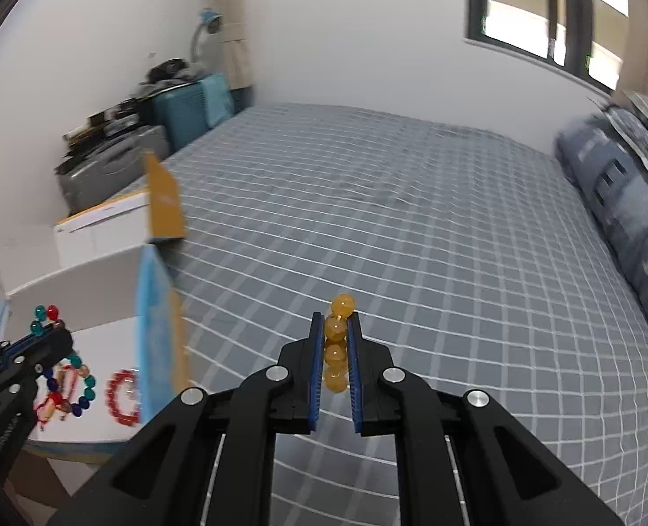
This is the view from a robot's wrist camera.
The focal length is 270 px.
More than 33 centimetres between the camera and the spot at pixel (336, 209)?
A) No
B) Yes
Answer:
B)
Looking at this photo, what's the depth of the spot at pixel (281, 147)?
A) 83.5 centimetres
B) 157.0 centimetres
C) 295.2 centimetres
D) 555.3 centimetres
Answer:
A)
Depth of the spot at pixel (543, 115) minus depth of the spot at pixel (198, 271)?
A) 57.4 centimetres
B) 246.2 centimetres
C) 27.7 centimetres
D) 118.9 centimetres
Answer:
C)
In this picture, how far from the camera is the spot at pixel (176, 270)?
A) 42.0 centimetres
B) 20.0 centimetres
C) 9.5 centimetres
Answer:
A)
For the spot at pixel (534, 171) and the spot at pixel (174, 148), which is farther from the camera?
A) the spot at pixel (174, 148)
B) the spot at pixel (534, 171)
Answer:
A)
